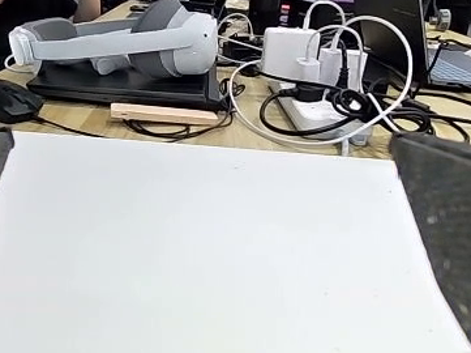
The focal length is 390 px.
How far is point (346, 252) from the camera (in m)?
0.296
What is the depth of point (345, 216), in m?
0.337
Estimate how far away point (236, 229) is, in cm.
31.3
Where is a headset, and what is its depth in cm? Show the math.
Position in the image: (170, 41)
Opposite edges: (11, 50), (215, 32)
Size in pixels = √((215 - 11)² + (50 - 32)²) = 205 px
True size ≈ 28.4 cm
Depth = focal length × true size / size in pixels = 390 × 28.4 / 205 = 54.0 cm
